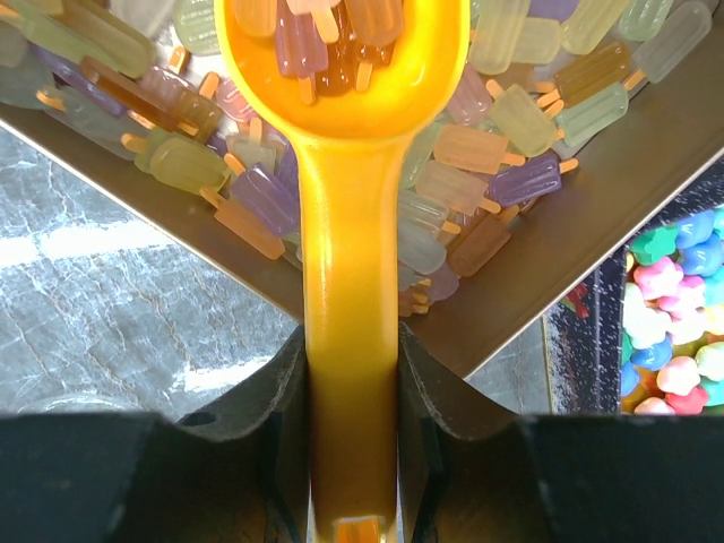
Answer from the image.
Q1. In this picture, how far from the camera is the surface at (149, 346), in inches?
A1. 7.6 in

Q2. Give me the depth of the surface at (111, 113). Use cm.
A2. 13.0 cm

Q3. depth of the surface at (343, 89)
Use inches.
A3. 4.4 in

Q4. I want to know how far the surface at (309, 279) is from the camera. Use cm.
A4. 10.5 cm

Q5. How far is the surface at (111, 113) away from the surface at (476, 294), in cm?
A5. 13.8 cm

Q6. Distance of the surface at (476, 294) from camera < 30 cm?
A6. yes

